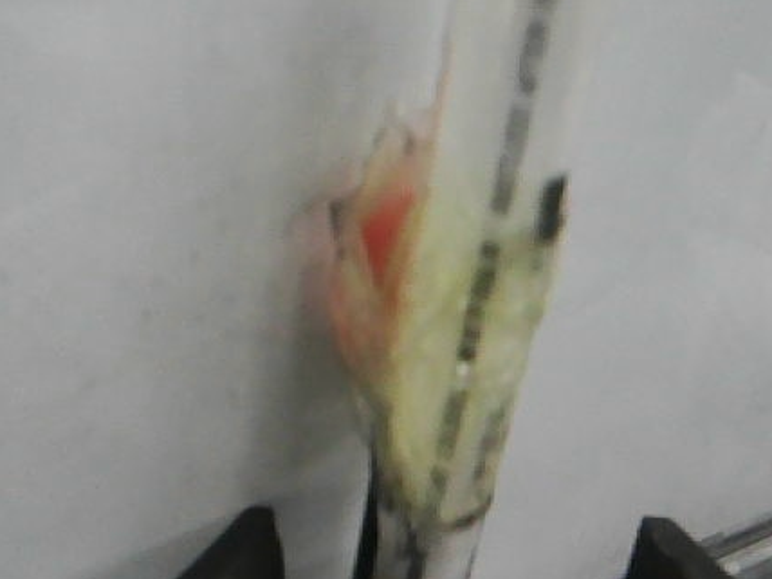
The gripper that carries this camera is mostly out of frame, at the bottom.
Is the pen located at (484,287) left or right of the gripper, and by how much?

right 0.3 centimetres

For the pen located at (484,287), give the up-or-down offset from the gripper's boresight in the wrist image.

up 4.4 centimetres

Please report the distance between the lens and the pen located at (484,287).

8.8 centimetres

